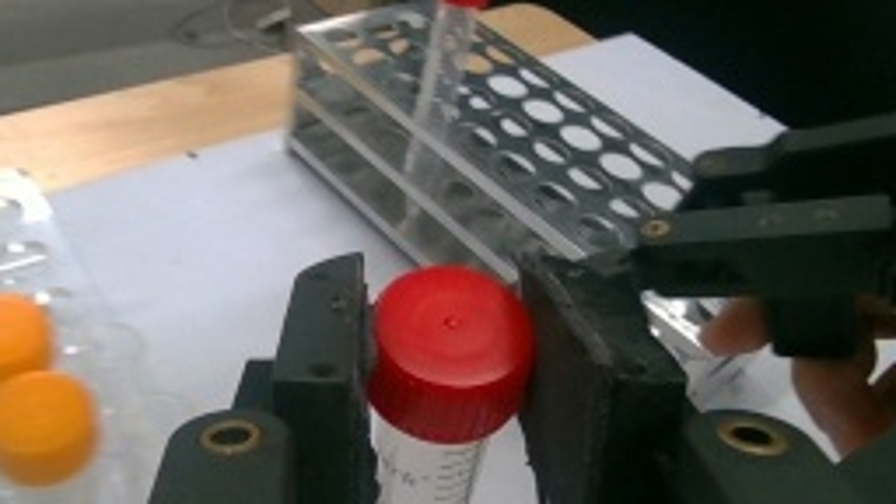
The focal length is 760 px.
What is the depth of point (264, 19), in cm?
200.5
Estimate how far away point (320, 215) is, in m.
0.39
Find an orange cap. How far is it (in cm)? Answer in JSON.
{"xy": [40, 404], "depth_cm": 14.6}
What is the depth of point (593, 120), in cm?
35.9
